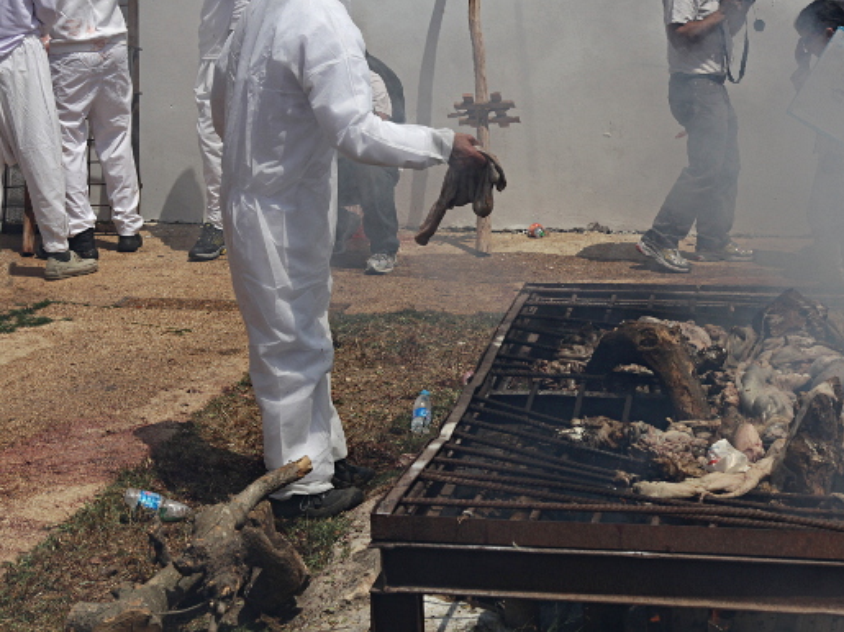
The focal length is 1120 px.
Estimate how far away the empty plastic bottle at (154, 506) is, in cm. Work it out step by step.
Opposite edges: (124, 495), (188, 516)
True size ≈ 24.4 cm
Apparent size = √((188 - 124)² + (516 - 495)²) = 67 px
Depth = focal length × true size / apparent size = 1120 × 24.4 / 67 = 407.9 cm
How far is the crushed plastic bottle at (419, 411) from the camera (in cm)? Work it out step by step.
Opposite edges: (425, 389), (419, 434)
True size ≈ 20.1 cm
Apparent size = √((425 - 419)² + (434 - 389)²) = 45 px
Depth = focal length × true size / apparent size = 1120 × 20.1 / 45 = 500.3 cm
